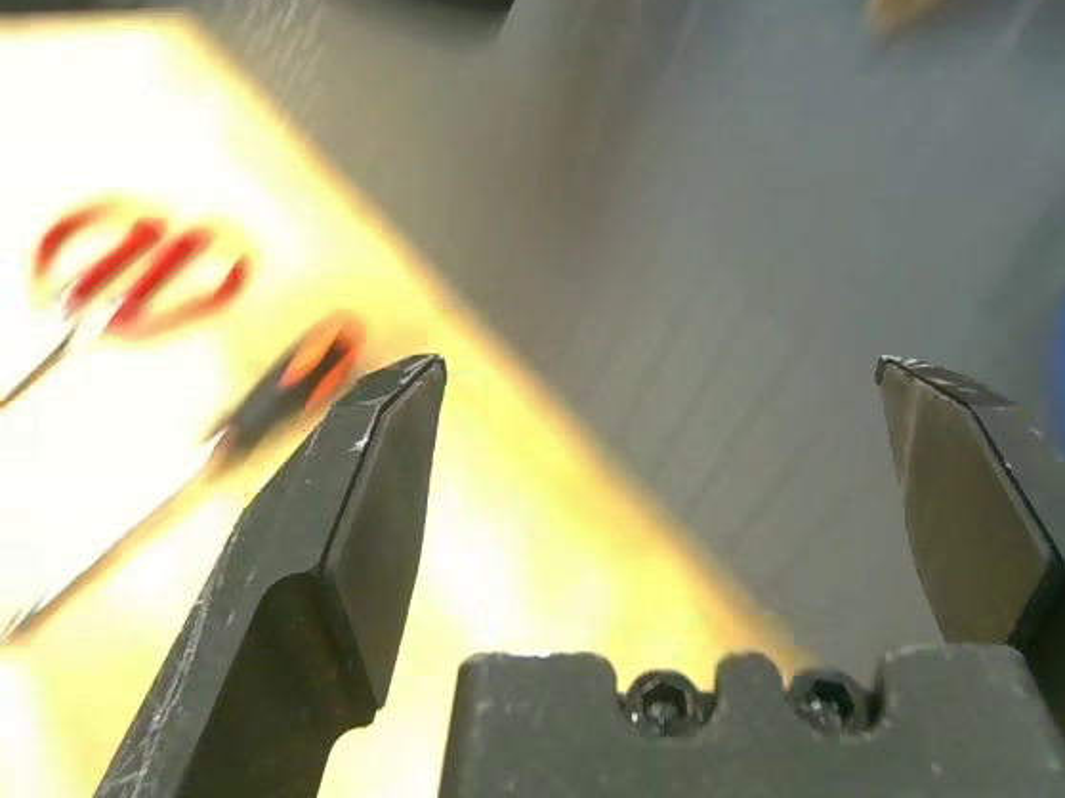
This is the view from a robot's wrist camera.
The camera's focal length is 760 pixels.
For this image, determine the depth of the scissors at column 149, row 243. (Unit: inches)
Roughly 15.5 in.
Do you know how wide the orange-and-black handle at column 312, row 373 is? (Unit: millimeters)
Somewhere near 28 mm.
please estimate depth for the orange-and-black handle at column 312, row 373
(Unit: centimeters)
Around 35.2 cm.
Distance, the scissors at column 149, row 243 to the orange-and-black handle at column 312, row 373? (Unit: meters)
That's roughly 0.129 m.
